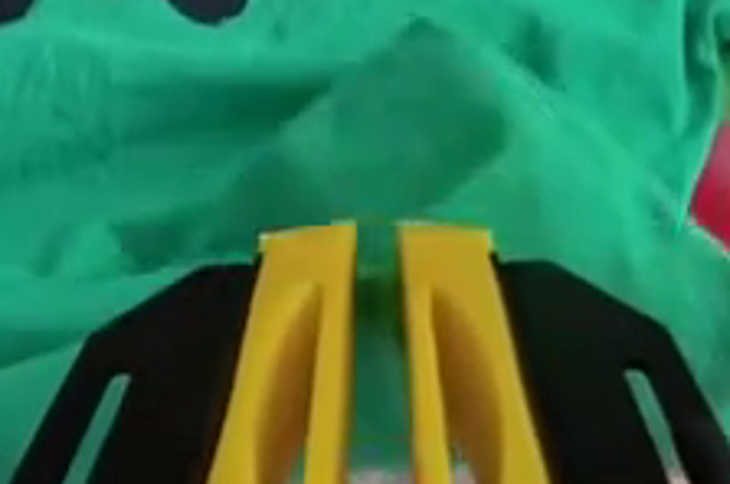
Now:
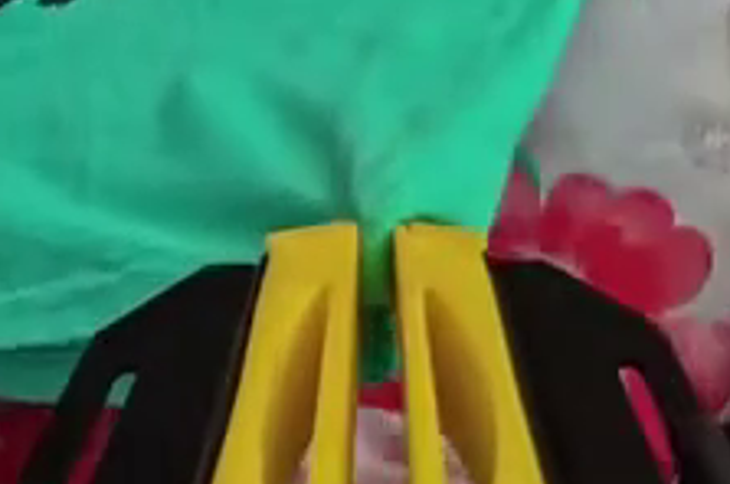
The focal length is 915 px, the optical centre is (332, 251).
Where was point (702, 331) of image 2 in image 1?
out of view
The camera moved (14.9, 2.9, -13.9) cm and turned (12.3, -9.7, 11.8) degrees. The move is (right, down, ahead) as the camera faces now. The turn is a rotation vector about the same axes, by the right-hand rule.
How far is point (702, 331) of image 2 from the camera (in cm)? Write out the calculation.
Match in image 1: out of view, so can't triangulate
Estimated depth ≈ 39.9 cm
